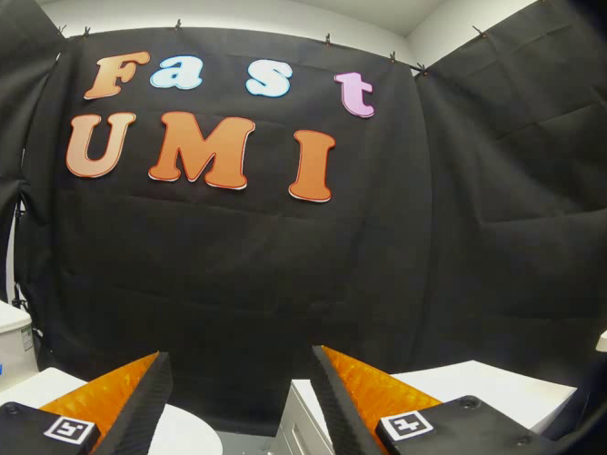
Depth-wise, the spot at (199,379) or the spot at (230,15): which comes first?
The spot at (199,379)
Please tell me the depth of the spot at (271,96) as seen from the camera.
47 inches
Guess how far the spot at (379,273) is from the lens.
47 inches
